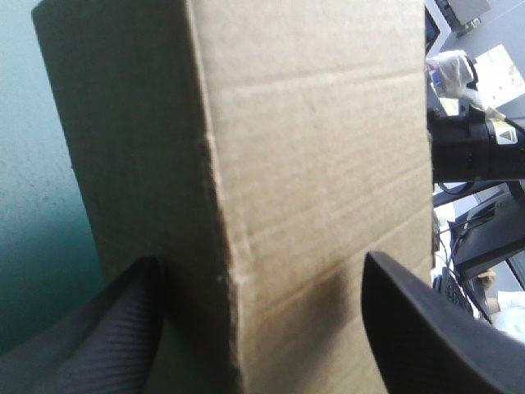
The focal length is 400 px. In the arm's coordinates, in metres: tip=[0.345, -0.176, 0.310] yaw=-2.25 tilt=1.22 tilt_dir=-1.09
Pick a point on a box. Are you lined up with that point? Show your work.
Box: pixel (247, 135)
Where the gripper would land if lowered vertically: (264, 283)
Offset right in the image ≈ -0.035 m
Offset up in the image ≈ 0.018 m
Image right, in the arm's axes = (cos(yaw), sin(yaw)) = (cos(-2.25), sin(-2.25)) = (-0.628, -0.778)
Image up, in the arm's axes = (-sin(yaw), cos(yaw)) = (0.778, -0.628)
Move = offset right * image right + offset up * image up = -0.035 * (-0.628, -0.778) + 0.018 * (0.778, -0.628) = (0.036, 0.016) m
Target = tip + move = (0.345, -0.176) + (0.036, 0.016) = (0.381, -0.160) m
Distance to move = sqrt(0.036^2 + 0.016^2) = 0.039 m
Lined up (within 0.02 m)? 0.039 >= 0.02, so no
